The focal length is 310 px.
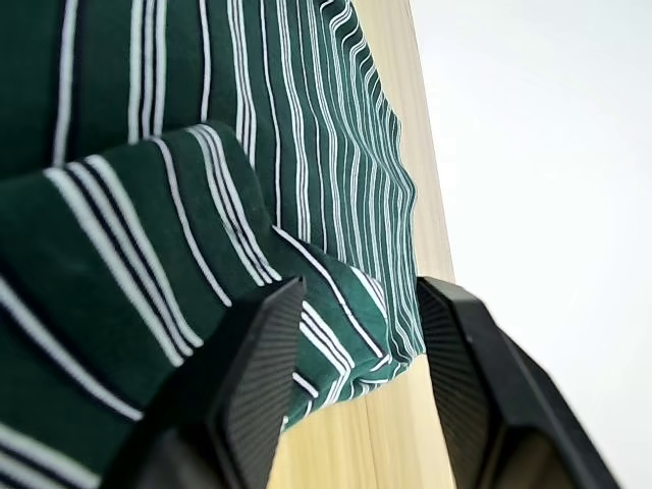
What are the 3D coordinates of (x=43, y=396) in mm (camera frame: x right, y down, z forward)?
(-72, 34, 78)

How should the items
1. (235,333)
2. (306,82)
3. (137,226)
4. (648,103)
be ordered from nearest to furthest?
(235,333) → (137,226) → (306,82) → (648,103)

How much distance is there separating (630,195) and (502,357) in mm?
698

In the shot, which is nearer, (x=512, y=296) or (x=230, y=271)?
(x=230, y=271)

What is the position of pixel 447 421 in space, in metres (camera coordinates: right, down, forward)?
(0.028, 0.038, 0.074)

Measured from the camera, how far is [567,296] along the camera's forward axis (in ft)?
1.91

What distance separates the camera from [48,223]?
8.1 cm

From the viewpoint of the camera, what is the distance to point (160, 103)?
127 millimetres

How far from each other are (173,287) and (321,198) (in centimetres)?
13.3

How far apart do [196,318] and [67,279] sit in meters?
0.04

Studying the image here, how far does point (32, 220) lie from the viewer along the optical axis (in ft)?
0.26

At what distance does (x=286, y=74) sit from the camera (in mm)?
207

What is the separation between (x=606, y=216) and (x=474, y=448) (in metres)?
0.69

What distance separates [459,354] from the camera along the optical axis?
66 mm

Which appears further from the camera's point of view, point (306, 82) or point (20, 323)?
point (306, 82)

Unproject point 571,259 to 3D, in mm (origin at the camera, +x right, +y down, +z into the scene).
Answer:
(454, -6, 579)

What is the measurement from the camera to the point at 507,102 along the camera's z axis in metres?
0.62

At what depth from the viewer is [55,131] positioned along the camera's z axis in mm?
99

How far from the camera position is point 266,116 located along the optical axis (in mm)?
180

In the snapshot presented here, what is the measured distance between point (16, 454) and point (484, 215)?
71.8cm

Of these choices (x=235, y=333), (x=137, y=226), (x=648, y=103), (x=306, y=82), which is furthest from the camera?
(x=648, y=103)

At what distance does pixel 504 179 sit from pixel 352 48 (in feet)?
1.52

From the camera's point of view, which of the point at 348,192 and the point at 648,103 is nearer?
the point at 348,192
